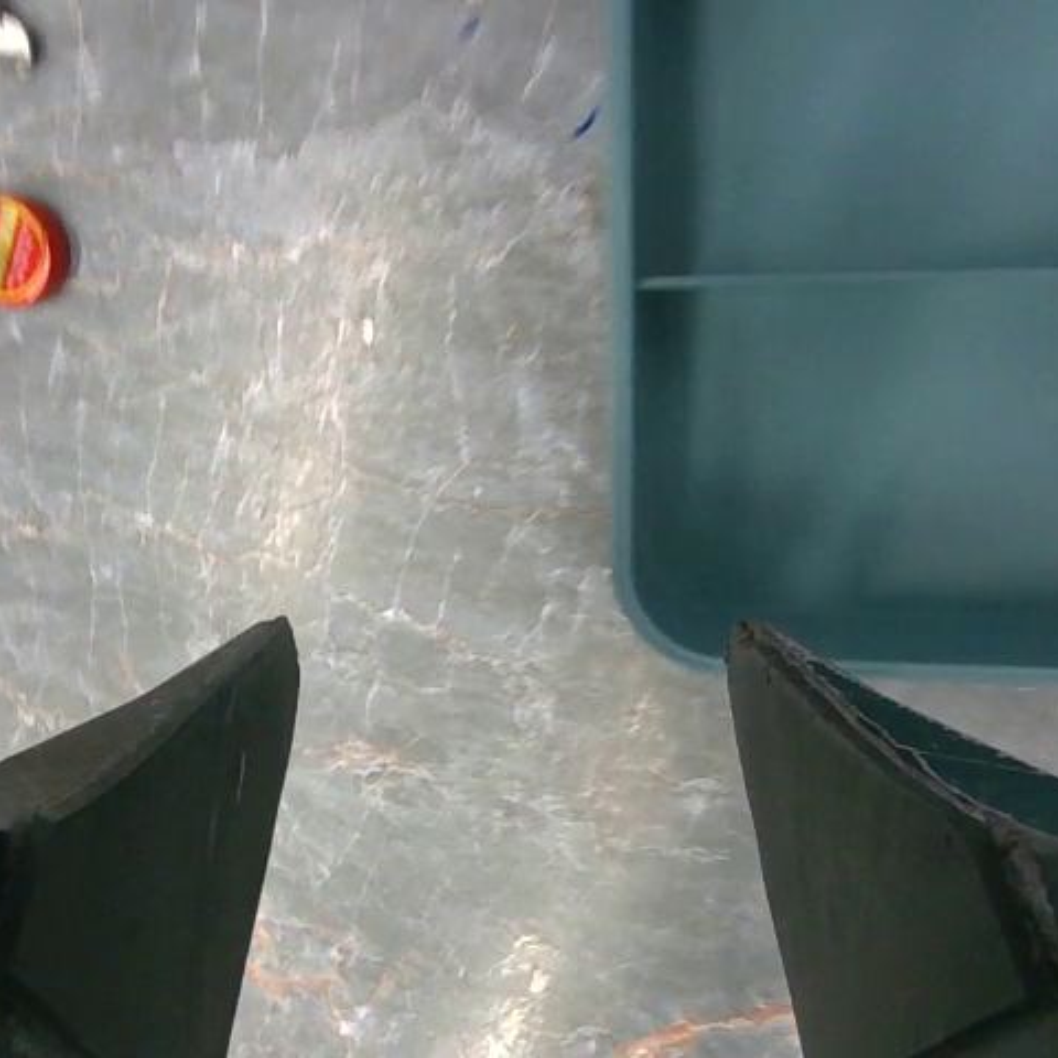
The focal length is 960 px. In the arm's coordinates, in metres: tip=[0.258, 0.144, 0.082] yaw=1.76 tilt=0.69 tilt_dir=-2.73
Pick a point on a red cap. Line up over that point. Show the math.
Red cap: pixel (9, 247)
Where the gripper would land: (571, 534)
Offset right in the picture ~ -0.133 m
Offset up in the picture ~ 0.066 m
Picture right, in the arm's axes = (cos(yaw), sin(yaw)) = (cos(1.76), sin(1.76)) = (-0.188, 0.982)
Picture up, in the arm's axes = (-sin(yaw), cos(yaw)) = (-0.982, -0.188)
Move = offset right * picture right + offset up * picture up = -0.133 * (-0.188, 0.982) + 0.066 * (-0.982, -0.188) = (-0.040, -0.143) m
Goal = tip + move = (0.258, 0.144) + (-0.040, -0.143) = (0.218, 0.001) m
Length of the move = sqrt((-0.040)**2 + (-0.143)**2) = 0.148 m
Lined up to begin with (within 0.02 m)? 0.148 >= 0.02, so no
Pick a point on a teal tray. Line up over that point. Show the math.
Teal tray: pixel (1023, 331)
Where the gripper would land: (571, 534)
Offset right in the picture ~ 0.093 m
Offset up in the picture ~ 0.046 m
Picture right, in the arm's axes = (cos(yaw), sin(yaw)) = (cos(1.76), sin(1.76)) = (-0.188, 0.982)
Picture up, in the arm's axes = (-sin(yaw), cos(yaw)) = (-0.982, -0.188)
Move = offset right * picture right + offset up * picture up = 0.093 * (-0.188, 0.982) + 0.046 * (-0.982, -0.188) = (-0.063, 0.083) m
Goal = tip + move = (0.258, 0.144) + (-0.063, 0.083) = (0.195, 0.227) m
Length of the move = sqrt((-0.063)**2 + 0.083**2) = 0.104 m
Lined up to begin with (within 0.02 m)? 0.104 >= 0.02, so no
